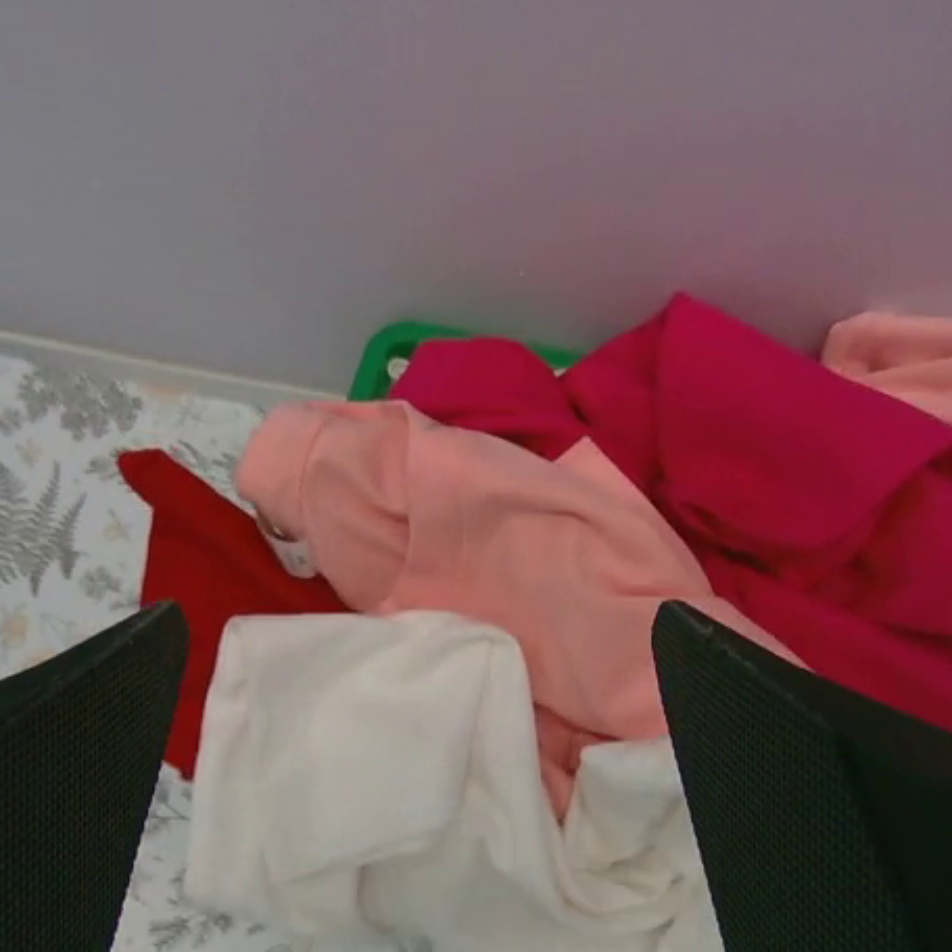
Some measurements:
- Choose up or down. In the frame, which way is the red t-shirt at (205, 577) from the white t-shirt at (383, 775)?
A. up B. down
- A. up
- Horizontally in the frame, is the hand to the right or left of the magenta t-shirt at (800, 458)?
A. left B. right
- A. left
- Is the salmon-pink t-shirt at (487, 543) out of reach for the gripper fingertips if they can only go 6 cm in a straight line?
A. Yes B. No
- A. Yes
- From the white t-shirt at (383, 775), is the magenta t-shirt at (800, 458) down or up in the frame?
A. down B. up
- B. up
